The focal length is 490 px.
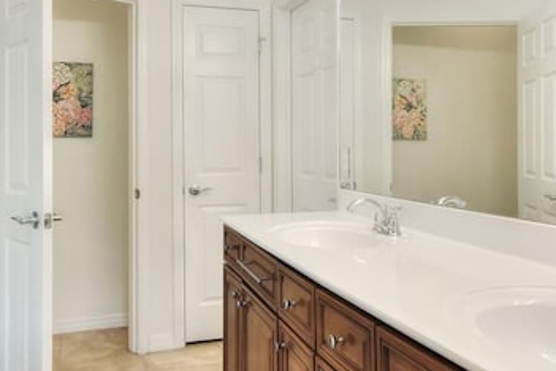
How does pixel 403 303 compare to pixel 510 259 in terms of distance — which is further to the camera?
pixel 510 259

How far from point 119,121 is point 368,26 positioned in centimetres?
194

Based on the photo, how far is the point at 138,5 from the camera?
275cm

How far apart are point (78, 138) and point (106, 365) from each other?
1435mm

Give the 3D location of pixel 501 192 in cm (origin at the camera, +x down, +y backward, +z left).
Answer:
(2, -144, -65)

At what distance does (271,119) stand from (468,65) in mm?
1680

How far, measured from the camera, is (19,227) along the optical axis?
78.5 inches

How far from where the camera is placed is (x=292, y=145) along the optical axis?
3025 millimetres

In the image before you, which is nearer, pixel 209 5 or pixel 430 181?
pixel 430 181

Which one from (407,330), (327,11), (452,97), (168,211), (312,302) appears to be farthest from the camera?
(168,211)

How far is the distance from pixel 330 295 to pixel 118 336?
245 centimetres

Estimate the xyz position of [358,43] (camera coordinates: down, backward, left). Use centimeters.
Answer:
(-65, -218, -36)

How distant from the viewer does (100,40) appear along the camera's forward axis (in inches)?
127

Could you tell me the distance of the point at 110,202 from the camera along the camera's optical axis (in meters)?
3.34

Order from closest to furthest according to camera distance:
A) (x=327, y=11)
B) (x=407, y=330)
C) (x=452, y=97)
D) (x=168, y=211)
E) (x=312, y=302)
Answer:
(x=407, y=330)
(x=312, y=302)
(x=452, y=97)
(x=327, y=11)
(x=168, y=211)

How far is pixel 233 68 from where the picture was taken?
3023mm

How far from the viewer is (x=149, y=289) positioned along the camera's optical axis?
2.95 m

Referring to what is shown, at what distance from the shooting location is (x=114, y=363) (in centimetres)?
283

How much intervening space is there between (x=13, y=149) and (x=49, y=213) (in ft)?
1.26

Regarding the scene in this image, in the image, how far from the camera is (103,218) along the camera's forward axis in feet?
11.0

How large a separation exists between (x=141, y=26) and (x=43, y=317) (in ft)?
5.54

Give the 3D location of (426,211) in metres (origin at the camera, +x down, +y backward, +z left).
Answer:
(0.09, -1.74, -0.52)

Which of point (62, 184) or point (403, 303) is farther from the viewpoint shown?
point (62, 184)
